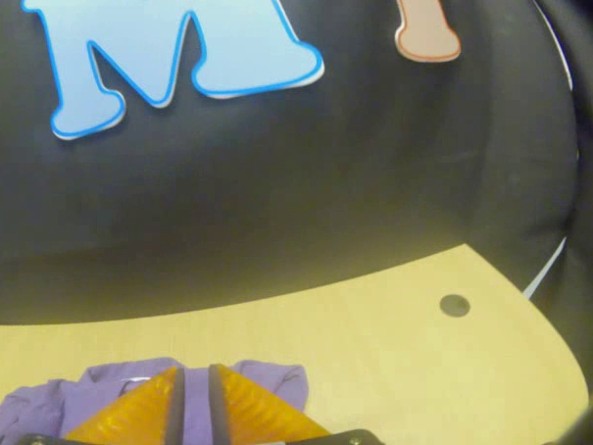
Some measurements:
**Question:** Depth of the table located at (x=407, y=355) from the viewer (centimeters)? Reply in plain English.
**Answer:** Roughly 39.2 cm from the viewpoint.

**Question:** Depth of the spot at (x=234, y=29) from the viewer (centimeters)? Reply in plain English.
**Answer:** Roughly 30.9 cm from the viewpoint.

**Question:** Depth of the spot at (x=4, y=263) from the viewer (centimeters)? Reply in plain English.
**Answer:** Roughly 38.8 cm from the viewpoint.

**Question:** Depth of the spot at (x=398, y=383) from the viewer (centimeters)? Reply in plain English.
**Answer:** Roughly 34.4 cm from the viewpoint.

**Question:** Depth of the spot at (x=238, y=272) from the viewer (centimeters)? Reply in plain English.
**Answer:** Roughly 48.5 cm from the viewpoint.

**Question:** Depth of the spot at (x=345, y=306) from the viewer (centimeters)? Reply in plain English.
**Answer:** Roughly 50.2 cm from the viewpoint.

**Question:** What distance is the spot at (x=418, y=81) from the camera at (centimeters)? Reply in plain English.
**Answer:** 41.2 cm.

**Question:** Tell me the distance from the viewpoint to the spot at (x=376, y=48). Answer in centimeters. Reply in plain English.
**Answer:** Somewhere near 37.0 cm.

